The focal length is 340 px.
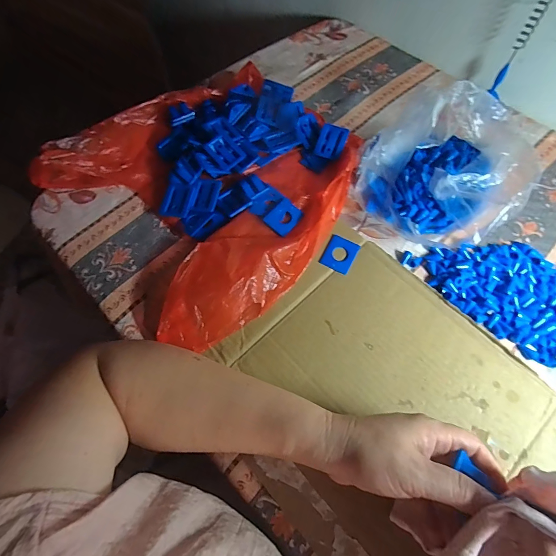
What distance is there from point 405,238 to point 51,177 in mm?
433

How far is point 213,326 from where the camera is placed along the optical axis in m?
0.338

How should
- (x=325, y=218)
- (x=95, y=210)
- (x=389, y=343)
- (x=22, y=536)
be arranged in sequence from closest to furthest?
(x=22, y=536)
(x=389, y=343)
(x=325, y=218)
(x=95, y=210)

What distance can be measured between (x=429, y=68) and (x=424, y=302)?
411 millimetres

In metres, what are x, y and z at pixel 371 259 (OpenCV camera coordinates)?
(0.106, -0.021, 0.379)

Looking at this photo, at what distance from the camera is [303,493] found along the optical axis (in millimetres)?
288

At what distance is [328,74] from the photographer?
0.531 meters

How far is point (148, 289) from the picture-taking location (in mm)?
375

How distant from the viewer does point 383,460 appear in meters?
0.222

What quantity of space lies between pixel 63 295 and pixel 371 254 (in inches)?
38.13

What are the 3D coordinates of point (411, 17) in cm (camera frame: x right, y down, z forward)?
(21.2, -41.4, 53.2)

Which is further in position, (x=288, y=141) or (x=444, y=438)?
(x=288, y=141)

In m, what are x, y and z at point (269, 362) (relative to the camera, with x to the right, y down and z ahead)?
(-0.009, 0.084, 0.334)

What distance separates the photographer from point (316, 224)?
384mm

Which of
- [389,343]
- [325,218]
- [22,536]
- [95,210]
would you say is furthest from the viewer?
[95,210]

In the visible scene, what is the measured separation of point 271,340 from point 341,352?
0.071 metres

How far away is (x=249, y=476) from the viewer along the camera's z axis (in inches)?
11.69

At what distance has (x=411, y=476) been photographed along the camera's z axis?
218mm

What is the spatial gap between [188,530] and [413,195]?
39.3 centimetres

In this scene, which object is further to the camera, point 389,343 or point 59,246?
point 59,246

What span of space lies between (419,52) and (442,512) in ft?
2.057

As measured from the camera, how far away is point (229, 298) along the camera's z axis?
0.335 m

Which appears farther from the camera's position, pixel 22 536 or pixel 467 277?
pixel 467 277
